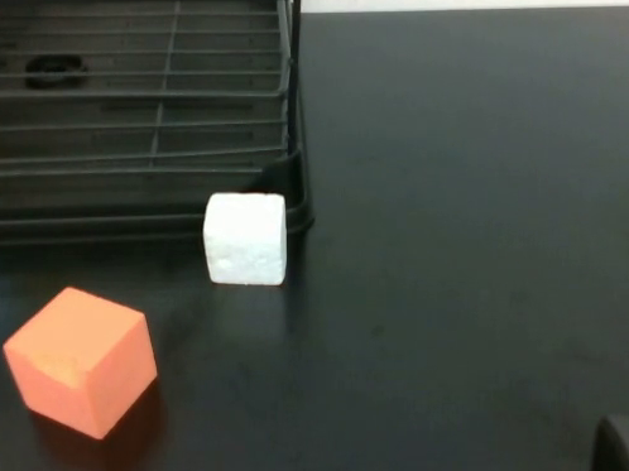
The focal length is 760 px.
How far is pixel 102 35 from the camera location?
55.8 cm

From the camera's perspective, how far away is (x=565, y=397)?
0.32 metres

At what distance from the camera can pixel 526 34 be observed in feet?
2.00

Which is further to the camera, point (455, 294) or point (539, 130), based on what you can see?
point (539, 130)

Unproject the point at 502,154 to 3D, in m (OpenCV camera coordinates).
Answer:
(0.116, -0.050, 0.473)

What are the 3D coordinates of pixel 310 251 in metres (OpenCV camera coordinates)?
(-0.002, 0.008, 0.392)

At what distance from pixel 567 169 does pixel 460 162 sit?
0.214 feet

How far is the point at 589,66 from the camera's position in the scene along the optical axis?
57.2 cm

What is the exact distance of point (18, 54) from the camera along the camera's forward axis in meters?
0.51

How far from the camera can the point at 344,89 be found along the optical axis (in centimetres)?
52.8

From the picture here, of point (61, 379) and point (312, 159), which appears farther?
point (312, 159)

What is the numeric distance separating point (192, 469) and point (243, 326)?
7.7cm

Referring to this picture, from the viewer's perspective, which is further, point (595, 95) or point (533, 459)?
point (595, 95)

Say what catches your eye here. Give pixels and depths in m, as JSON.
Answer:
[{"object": "rack", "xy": [130, 134], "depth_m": 0.440}]

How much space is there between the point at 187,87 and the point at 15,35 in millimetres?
149

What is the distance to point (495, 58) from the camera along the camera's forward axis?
575 millimetres

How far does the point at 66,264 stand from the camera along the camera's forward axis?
377mm

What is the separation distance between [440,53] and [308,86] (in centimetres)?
11.4
